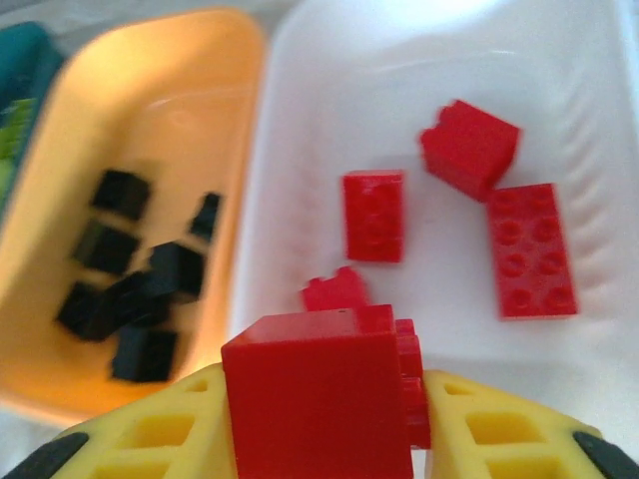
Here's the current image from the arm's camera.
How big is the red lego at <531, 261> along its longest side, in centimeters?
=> 6
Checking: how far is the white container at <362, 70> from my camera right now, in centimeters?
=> 25
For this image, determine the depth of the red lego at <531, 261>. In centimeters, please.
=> 18
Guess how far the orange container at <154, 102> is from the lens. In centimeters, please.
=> 31
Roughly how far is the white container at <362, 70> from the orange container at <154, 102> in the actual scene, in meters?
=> 0.17
